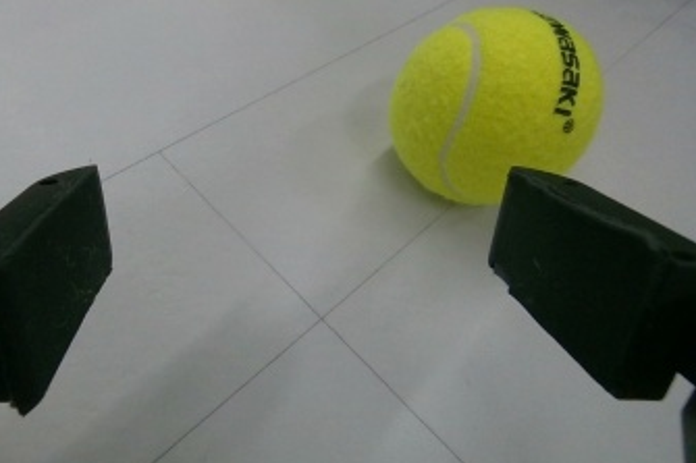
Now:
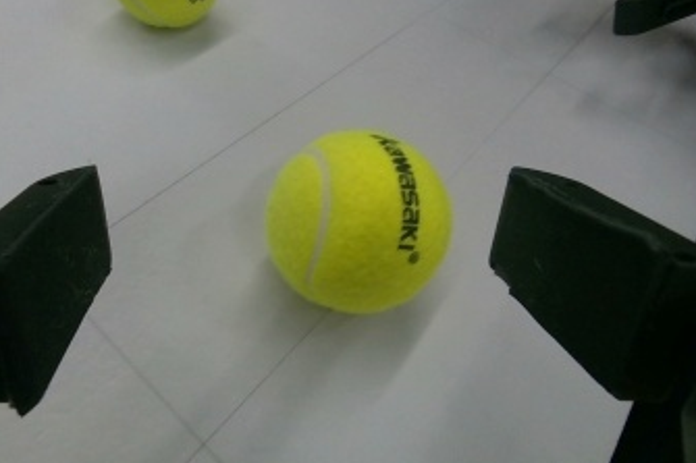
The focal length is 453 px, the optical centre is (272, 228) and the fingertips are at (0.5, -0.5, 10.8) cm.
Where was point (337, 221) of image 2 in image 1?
[489, 79]
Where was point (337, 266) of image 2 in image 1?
[484, 131]
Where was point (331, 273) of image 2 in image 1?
[476, 138]
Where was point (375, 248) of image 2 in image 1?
[529, 109]
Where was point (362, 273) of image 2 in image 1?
[512, 138]
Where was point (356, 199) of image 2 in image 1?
[512, 56]
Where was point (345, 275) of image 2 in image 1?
[492, 141]
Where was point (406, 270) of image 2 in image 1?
[558, 140]
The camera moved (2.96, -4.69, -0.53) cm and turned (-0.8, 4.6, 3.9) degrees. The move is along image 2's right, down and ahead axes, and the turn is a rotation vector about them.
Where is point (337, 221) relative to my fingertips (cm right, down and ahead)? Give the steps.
Same point in image 1: (489, 79)
Lens distortion: small
Without the rotation = (489, 79) rotated by (0.8, -4.6, -3.9) degrees = (436, 64)
Disparity in y = 64 - 221 = -157 px
Pixels from centre = 64 - 228 = -164 px
Depth = (focal length * move down - pixels from centre * move ahead) / disparity = (453 * (-4.69) - (-164) * (-0.53)) / (-157) = (-2124.57 - 86.92) / (-157) = -2211.49 / (-157) = 14.1 cm
Right of the camera = (x - centre x) * depth / focal length = (337 - 272) * 14.1 / 453 = 2.0 cm
Down from the camera = (y - centre y) * depth / focal length = (221 - 228) * 14.1 / 453 = -0.2 cm
From the fingertips = (right, down, depth) - fingertips = (2.0, -0.2, 14.1) - (0.5, -0.5, 10.8) = (1.5, 0.3, 3.3) cm
Between the fingers? no
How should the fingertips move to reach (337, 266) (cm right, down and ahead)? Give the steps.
Same point in image 1: (484, 131)
Lens distortion: small
Without the rotation = (484, 131) rotated by (0.8, -4.6, -3.9) degrees = (435, 115)
Disparity in y = 115 - 266 = -151 px
Pixels from centre = 115 - 228 = -113 px
Depth = (focal length * move down - pixels from centre * move ahead) / disparity = (453 * (-4.69) - (-113) * (-0.53)) / (-151) = (-2124.57 - 59.89) / (-151) = -2184.46 / (-151) = 14.5 cm
Right of the camera = (x - centre x) * depth / focal length = (337 - 272) * 14.5 / 453 = 2.1 cm
Down from the camera = (y - centre y) * depth / focal length = (266 - 228) * 14.5 / 453 = 1.2 cm
From the fingertips = (right, down, depth) - fingertips = (2.1, 1.2, 14.5) - (0.5, -0.5, 10.8) = (1.6, 1.7, 3.7) cm
Between the fingers? no
